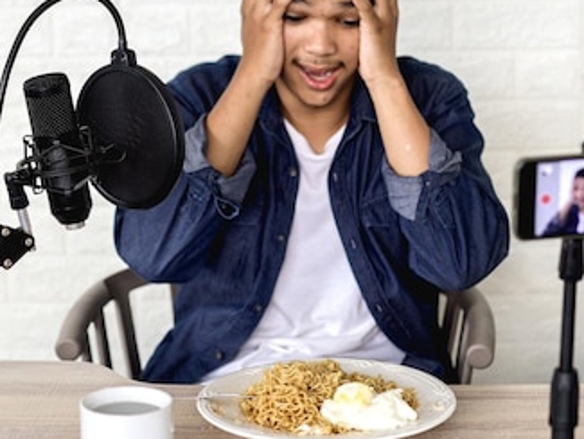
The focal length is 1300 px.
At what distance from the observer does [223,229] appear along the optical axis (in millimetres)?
2269

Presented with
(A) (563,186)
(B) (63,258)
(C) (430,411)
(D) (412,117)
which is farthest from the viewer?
(B) (63,258)

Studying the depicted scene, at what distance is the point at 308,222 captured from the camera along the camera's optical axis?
229 cm

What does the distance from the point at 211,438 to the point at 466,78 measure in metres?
1.24

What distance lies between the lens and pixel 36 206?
8.83 ft

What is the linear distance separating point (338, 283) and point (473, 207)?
0.30 meters

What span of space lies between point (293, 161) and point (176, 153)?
2.74ft

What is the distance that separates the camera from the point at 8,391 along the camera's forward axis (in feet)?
5.87

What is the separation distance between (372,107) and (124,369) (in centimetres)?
81

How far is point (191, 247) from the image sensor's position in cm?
218

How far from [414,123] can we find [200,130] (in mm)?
349

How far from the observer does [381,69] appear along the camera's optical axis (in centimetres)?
209

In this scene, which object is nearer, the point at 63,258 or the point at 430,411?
the point at 430,411

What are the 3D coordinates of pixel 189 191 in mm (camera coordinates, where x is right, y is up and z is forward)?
(-168, 46, 2129)

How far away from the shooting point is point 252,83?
6.87 feet

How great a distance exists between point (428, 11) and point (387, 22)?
52 cm

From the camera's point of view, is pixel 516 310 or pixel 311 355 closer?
pixel 311 355

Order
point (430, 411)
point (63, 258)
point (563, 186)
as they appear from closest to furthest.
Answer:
point (563, 186) < point (430, 411) < point (63, 258)

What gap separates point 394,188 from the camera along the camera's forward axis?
7.00 ft

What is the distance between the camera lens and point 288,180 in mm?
2273

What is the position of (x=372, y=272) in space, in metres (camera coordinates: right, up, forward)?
(0.14, -0.09, 2.24)

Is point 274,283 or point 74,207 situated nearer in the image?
point 74,207

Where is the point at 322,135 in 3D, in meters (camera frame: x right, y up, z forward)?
(0.05, 0.15, 2.31)
